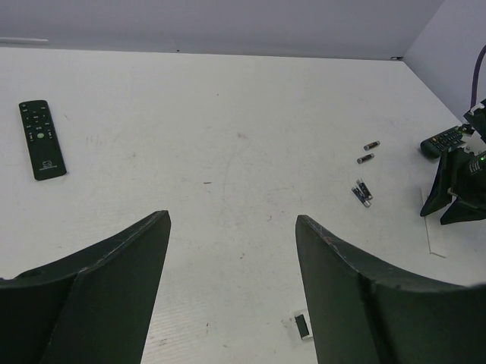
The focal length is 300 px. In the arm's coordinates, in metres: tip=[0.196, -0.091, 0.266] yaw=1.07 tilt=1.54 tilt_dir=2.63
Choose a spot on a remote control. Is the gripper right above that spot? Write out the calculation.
Remote control: pixel (44, 151)
Where the gripper would land: (185, 327)
Error right in the picture ≈ -0.233 m
Error up in the picture ≈ 0.219 m
Picture right, in the arm's axes = (cos(yaw), sin(yaw)) = (cos(1.07), sin(1.07)) = (0.480, 0.877)
Picture up, in the arm's axes = (-sin(yaw), cos(yaw)) = (-0.877, 0.480)
Move = error right × picture right + error up × picture up = -0.233 × (0.480, 0.877) + 0.219 × (-0.877, 0.480) = (-0.304, -0.099) m
Target = tip + move = (0.196, -0.091) + (-0.304, -0.099) = (-0.108, -0.190) m
Length of the move = √((-0.304)² + (-0.099)²) = 0.320 m
Lined up (within 0.02 m)? 0.320 ≥ 0.02, so no
